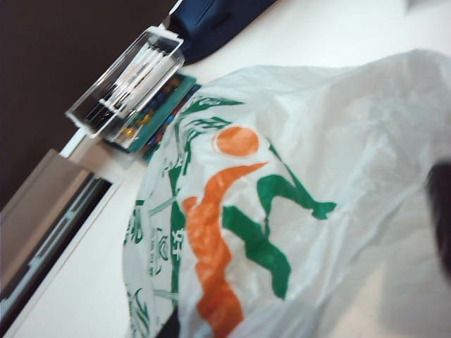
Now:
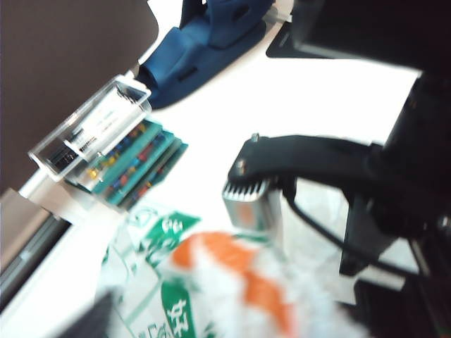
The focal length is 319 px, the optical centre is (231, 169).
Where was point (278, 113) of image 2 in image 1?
[325, 58]
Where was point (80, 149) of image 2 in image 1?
[114, 106]
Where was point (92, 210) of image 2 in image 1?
[130, 170]
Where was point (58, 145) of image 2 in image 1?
[93, 102]
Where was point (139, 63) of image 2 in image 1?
[170, 13]
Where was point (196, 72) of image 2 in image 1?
[230, 18]
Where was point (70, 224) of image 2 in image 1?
[111, 184]
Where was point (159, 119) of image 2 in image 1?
[193, 72]
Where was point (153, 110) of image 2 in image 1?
[186, 63]
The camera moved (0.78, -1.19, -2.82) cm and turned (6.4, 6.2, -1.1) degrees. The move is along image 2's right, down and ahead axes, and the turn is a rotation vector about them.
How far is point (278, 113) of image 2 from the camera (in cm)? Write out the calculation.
Same point in image 1: (325, 58)
Lens distortion: small
Without the rotation = (325, 58) rotated by (-6.4, -6.2, 1.1) degrees = (288, 100)
Disparity in y = 100 - 113 = -13 px
Pixels from centre = 100 - 169 = -69 px
Depth = (focal length · move down - pixels from centre · move ahead) / disparity = (319 · (-1.19) - (-69) · (-2.82)) / (-13) = (-379.61 - 194.58) / (-13) = -574.19 / (-13) = 44.2 cm
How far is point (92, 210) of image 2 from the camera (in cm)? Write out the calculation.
Same point in image 1: (130, 170)
Lens distortion: small
Without the rotation = (130, 170) rotated by (-6.4, -6.2, 1.1) degrees = (89, 204)
Disparity in y = 204 - 210 = -6 px, too small to triangulate
Depth by eye ≈ 46.3 cm
